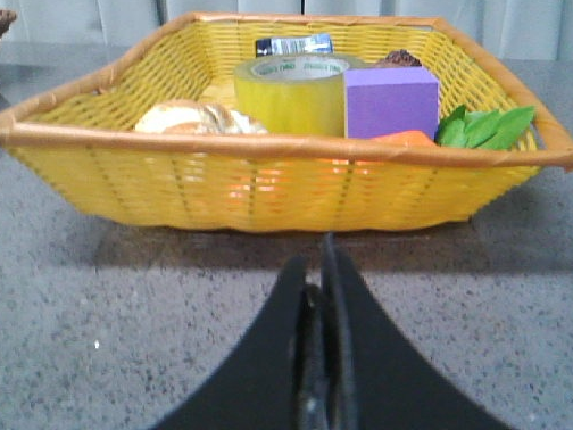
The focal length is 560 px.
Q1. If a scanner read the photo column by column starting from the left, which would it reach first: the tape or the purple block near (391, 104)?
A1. the tape

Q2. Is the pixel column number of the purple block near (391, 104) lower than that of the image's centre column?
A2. no

